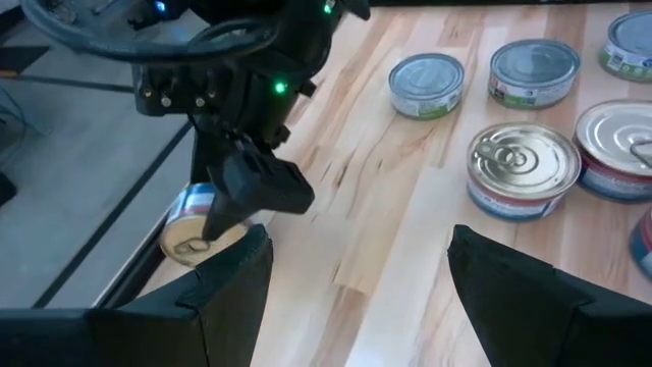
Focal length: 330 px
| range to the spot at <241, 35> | 187 millimeters |
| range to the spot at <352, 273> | 298 millimeters |
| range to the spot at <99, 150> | 2083 millimeters |
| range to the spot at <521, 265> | 75 millimeters |
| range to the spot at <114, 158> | 1989 millimeters |
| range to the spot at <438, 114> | 380 millimeters |
